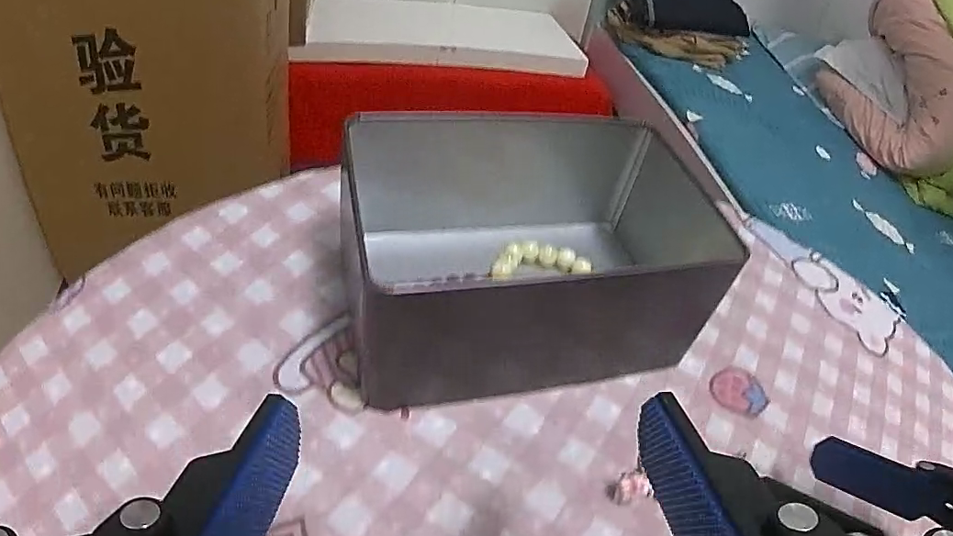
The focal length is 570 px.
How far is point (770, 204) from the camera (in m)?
0.906
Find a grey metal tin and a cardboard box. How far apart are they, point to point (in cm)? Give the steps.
Grey metal tin: pixel (525, 319), depth ~ 18.5 cm
Cardboard box: pixel (141, 56), depth ~ 65.9 cm
Difference across the image ~ 56.6 cm
Depth difference = 65.9 - 18.5 = 47.4 cm
Distance = sqrt(difference across the image**2 + depth difference**2) = sqrt(56.6**2 + 47.4**2) = 73.8 cm
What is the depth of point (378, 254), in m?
0.262
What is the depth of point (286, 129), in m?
1.078
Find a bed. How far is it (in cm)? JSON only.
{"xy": [837, 193], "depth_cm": 99.9}
